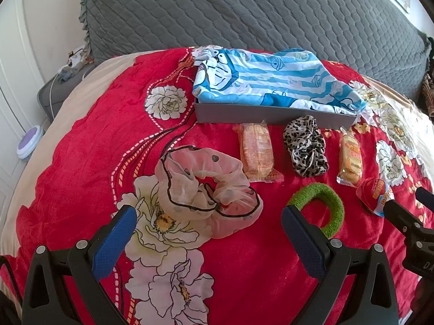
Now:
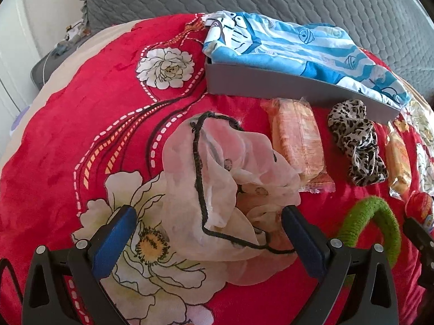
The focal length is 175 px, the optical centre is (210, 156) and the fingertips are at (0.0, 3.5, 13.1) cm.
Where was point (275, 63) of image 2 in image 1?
[240, 99]
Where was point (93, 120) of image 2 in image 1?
[116, 142]
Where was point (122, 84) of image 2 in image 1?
[135, 116]
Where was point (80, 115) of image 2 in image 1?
[105, 138]
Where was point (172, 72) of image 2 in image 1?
[171, 106]
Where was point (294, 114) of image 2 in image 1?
[253, 133]
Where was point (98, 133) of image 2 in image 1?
[125, 152]
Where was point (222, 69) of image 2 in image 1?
[205, 106]
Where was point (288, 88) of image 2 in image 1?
[252, 114]
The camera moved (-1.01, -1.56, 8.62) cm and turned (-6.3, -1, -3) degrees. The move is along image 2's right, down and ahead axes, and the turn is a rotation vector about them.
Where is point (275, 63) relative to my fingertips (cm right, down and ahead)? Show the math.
Match in image 1: (240, 99)
Lens distortion: too large to triangulate
Depth by eye: about 14.4 cm
Right of the camera: about 6.3 cm
Down from the camera: about -9.0 cm
From the fingertips = (right, down, depth) - fingertips = (6.3, -9.0, 14.4) - (0.0, 3.5, 13.1) = (6.3, -12.5, 1.3) cm
Would the fingertips close on that exact spot? no
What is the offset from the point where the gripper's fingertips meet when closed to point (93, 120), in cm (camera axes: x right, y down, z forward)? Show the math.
Match in image 1: (116, 142)
Lens distortion: too large to triangulate
Depth by eye: about 15.3 cm
Right of the camera: about -12.5 cm
Down from the camera: about -3.8 cm
From the fingertips = (right, down, depth) - fingertips = (-12.5, -3.8, 15.3) - (0.0, 3.5, 13.1) = (-12.5, -7.3, 2.2) cm
Would the fingertips close on that exact spot? no
